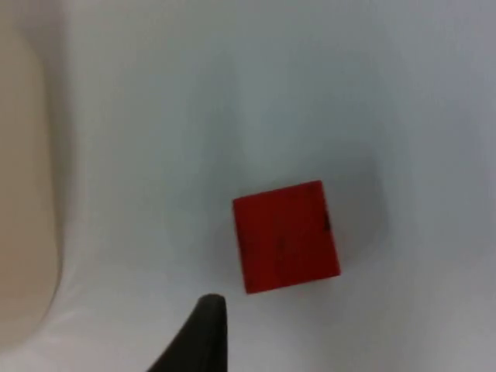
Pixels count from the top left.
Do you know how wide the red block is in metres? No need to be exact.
approximately 0.05 meters
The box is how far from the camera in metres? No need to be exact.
approximately 0.27 meters
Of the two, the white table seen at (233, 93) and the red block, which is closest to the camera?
the red block
